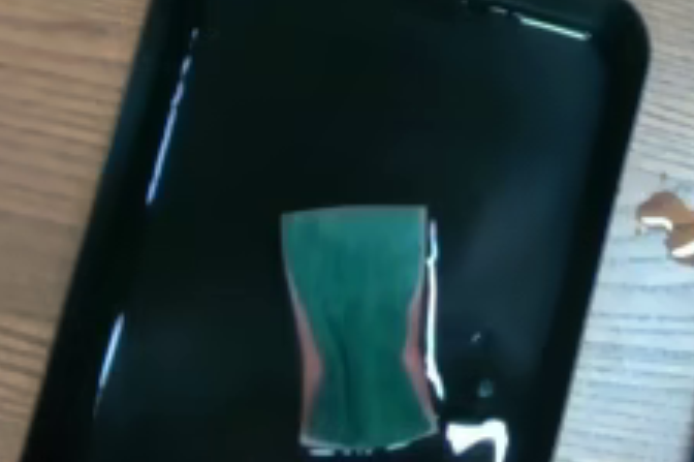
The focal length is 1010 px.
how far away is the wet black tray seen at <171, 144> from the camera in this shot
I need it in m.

0.408 meters

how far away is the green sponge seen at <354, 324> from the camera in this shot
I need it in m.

0.385 meters

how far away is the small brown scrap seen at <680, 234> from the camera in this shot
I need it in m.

0.423 meters

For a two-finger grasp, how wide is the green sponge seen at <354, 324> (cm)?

5.1 centimeters

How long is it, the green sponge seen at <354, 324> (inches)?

3.7 inches

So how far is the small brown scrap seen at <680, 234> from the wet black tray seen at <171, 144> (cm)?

21.2 centimeters

